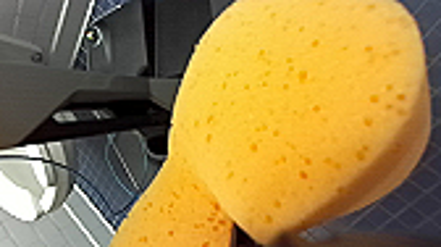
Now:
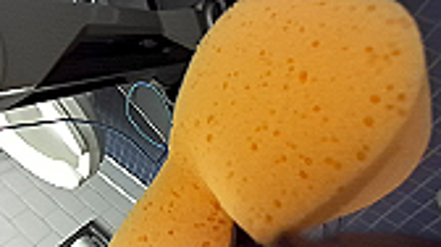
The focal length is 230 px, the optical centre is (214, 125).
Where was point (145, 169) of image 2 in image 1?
[114, 208]
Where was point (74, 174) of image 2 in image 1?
[35, 206]
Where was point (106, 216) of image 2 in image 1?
out of view
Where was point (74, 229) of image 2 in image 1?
out of view
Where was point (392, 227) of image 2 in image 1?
out of view
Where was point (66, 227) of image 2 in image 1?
out of view
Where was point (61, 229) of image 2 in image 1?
out of view
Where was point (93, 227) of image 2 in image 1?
out of view
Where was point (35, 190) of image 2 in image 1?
out of view
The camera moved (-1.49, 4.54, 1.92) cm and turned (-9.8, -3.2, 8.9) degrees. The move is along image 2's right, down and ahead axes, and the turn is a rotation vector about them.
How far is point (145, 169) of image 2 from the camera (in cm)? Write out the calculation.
Match in image 1: (114, 208)
Lens distortion: small
Corrected for the turn = (114, 208) rotated by (9.8, 3.2, -8.9) degrees = (143, 177)
Shift in y = 177 − 169 = 8 px, too small to triangulate
Depth ≈ 115.3 cm
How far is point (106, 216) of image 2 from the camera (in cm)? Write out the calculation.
Match in image 1: out of view, so can't triangulate
Depth ≈ 114.5 cm
